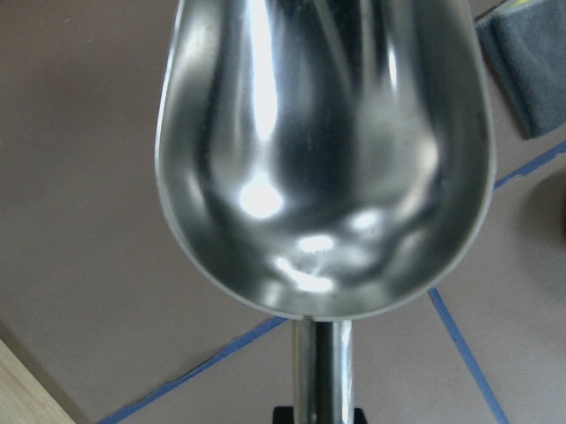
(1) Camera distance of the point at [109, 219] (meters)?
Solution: 0.348 meters
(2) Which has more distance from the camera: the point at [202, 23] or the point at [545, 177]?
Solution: The point at [545, 177]
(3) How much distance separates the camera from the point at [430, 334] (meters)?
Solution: 0.396 meters
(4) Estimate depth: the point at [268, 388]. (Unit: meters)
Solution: 0.381 meters
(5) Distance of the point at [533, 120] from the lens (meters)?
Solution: 0.376 meters
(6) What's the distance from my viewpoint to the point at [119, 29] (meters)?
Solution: 0.333 meters
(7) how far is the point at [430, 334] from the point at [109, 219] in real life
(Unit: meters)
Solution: 0.315 meters
